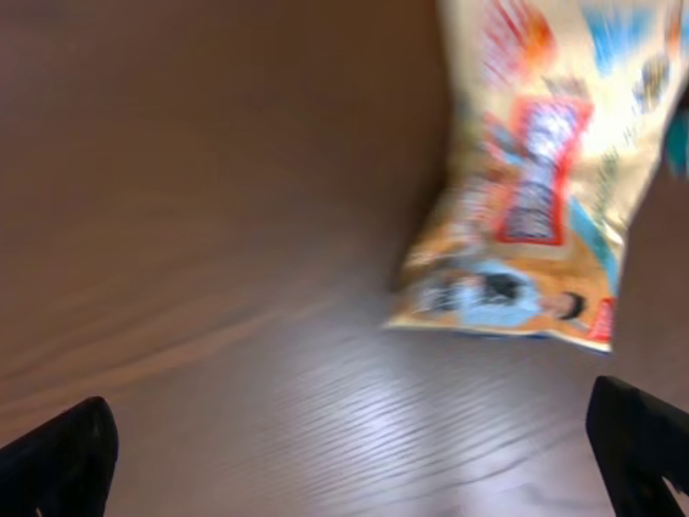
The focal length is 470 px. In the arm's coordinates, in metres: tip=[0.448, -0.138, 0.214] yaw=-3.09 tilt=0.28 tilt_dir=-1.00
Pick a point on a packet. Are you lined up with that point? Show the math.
Packet: at (570, 69)
Where the gripper would land: (389, 248)
Gap right in the image ~ 0.089 m
Gap up in the image ~ 0.101 m
Image right, in the arm's axes = (cos(yaw), sin(yaw)) = (cos(-3.09), sin(-3.09)) = (-0.999, -0.052)
Image up, in the arm's axes = (-sin(yaw), cos(yaw)) = (0.052, -0.999)
Move = gap right * image right + gap up * image up = 0.089 * (-0.999, -0.052) + 0.101 * (0.052, -0.999) = (-0.084, -0.106) m
New position = tip + move = (0.448, -0.138) + (-0.084, -0.106) = (0.364, -0.244) m
Length of the move = sqrt((-0.084)**2 + (-0.106)**2) = 0.135 m
Lined up (within 0.02 m)? 0.135 >= 0.02, so no
